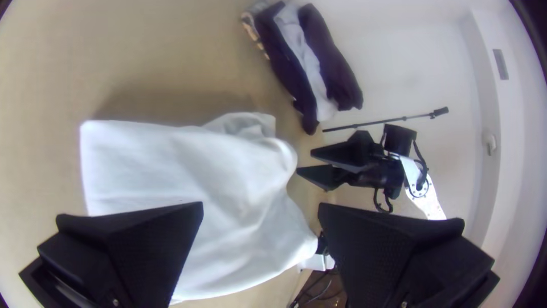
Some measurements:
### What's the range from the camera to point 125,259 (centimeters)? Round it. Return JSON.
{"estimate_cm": 4}

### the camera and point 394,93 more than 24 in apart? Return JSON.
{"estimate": true}

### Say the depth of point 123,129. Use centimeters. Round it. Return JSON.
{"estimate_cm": 14}

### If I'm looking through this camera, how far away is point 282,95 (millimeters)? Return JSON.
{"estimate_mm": 425}

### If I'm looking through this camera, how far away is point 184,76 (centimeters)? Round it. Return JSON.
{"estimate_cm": 23}

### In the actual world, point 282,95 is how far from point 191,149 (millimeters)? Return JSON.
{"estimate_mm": 299}

